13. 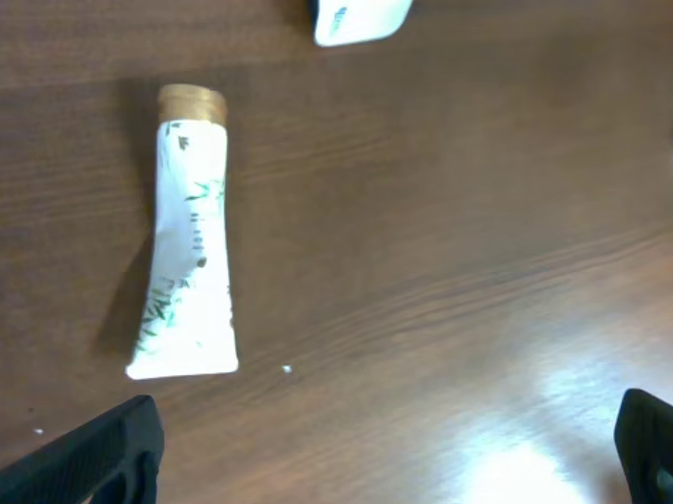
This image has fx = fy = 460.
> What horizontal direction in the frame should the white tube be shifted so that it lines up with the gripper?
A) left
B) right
B) right
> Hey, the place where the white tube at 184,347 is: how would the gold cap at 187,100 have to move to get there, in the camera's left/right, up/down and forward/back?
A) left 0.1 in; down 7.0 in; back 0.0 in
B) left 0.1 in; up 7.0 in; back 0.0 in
A) left 0.1 in; down 7.0 in; back 0.0 in
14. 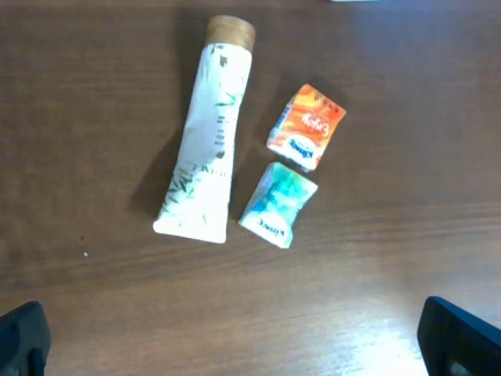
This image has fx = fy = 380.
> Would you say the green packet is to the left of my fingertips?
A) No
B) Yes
A) No
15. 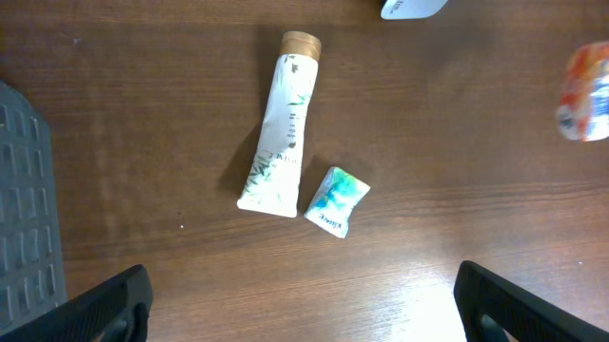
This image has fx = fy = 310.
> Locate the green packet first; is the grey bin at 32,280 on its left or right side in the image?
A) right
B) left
B) left
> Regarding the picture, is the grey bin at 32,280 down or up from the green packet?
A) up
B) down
B) down
